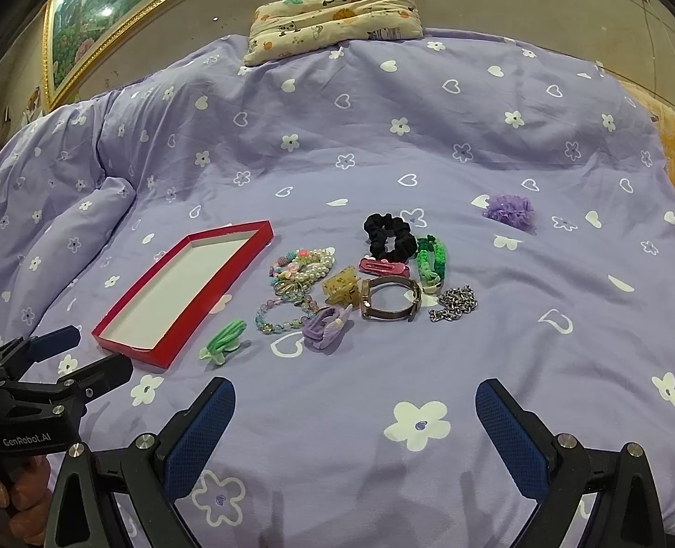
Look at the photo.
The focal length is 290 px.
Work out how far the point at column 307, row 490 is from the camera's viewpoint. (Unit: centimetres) 13.5 centimetres
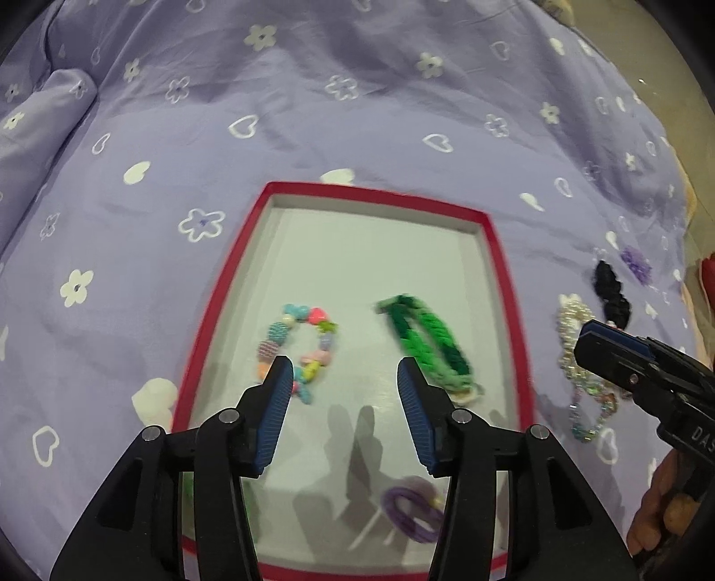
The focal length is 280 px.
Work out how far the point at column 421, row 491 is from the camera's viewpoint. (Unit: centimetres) 13.2 centimetres
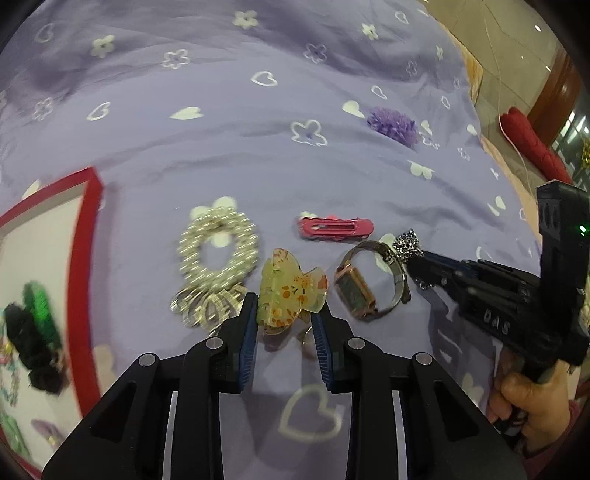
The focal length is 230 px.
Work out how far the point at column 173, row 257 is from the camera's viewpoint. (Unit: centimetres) 14.9 centimetres
